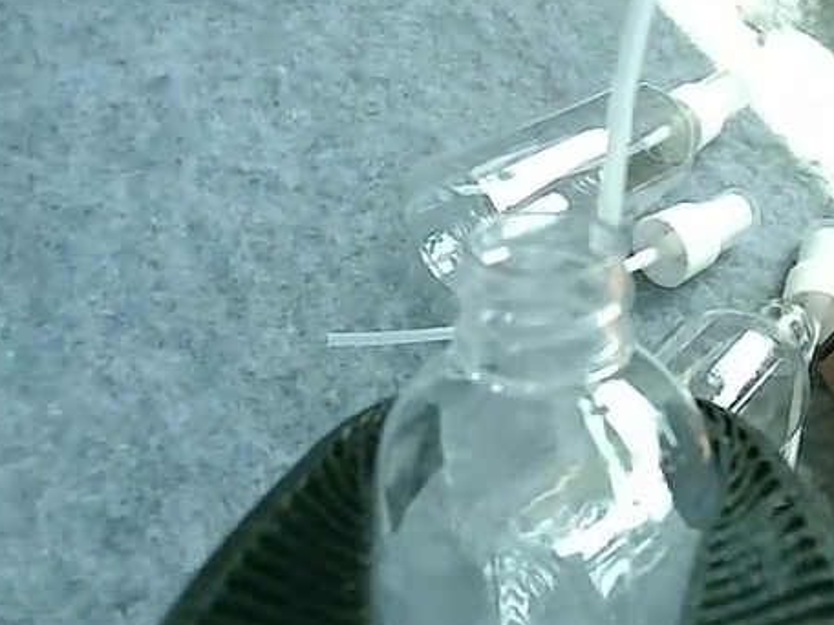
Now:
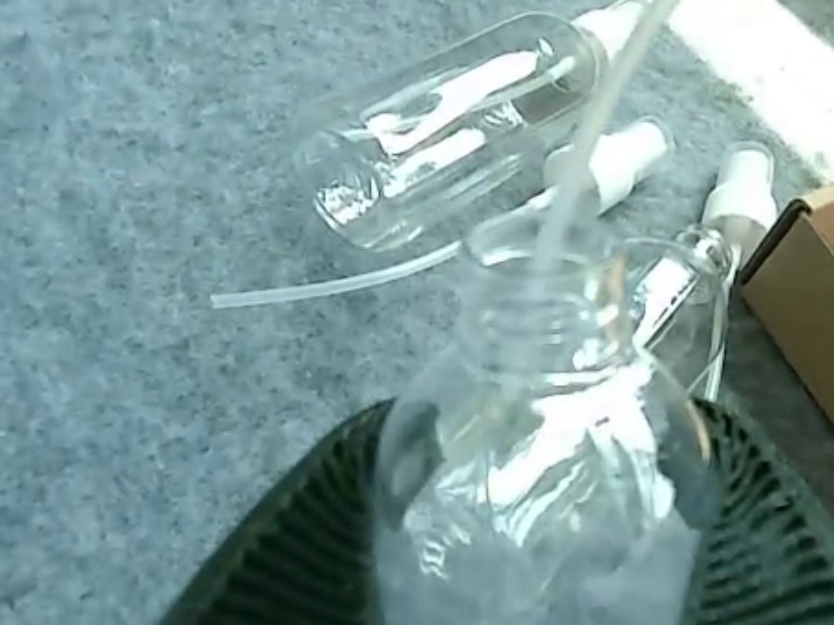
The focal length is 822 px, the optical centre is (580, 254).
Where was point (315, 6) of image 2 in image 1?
[425, 62]
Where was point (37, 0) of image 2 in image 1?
[178, 43]
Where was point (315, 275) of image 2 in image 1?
[414, 317]
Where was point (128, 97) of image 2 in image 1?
[254, 138]
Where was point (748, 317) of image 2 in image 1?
[824, 392]
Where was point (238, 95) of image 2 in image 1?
[353, 143]
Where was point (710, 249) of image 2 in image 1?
[793, 324]
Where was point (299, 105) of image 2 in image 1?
[408, 155]
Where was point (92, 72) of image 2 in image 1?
[223, 112]
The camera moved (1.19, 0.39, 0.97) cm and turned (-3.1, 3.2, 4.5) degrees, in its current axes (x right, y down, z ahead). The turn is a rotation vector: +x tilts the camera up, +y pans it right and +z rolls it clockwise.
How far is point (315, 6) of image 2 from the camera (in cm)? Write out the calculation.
In image 1: (425, 62)
Lens distortion: small
Corrected for the turn = (425, 62) rotated by (3.1, -3.2, -4.5) degrees = (358, 27)
Parallax in x = 358 - 315 = 43 px
Pixels from centre = 358 - 580 = -222 px
Depth = (focal length * move right - pixels from centre * move ahead) / parallax = (822 * 1.19 - (-222) * 0.97) / 43 = (978.18 - (-215.34)) / 43 = 1193.52 / 43 = 27.8 cm
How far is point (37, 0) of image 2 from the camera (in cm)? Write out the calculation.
In image 1: (178, 43)
Lens distortion: small
Corrected for the turn = (178, 43) rotated by (3.1, -3.2, -4.5) degrees = (95, 23)
Parallax in x = 95 - 37 = 58 px
Pixels from centre = 95 - 580 = -485 px
Depth = (focal length * move right - pixels from centre * move ahead) / parallax = (822 * 1.19 - (-485) * 0.97) / 58 = (978.18 - (-470.45)) / 58 = 1448.63 / 58 = 25.0 cm
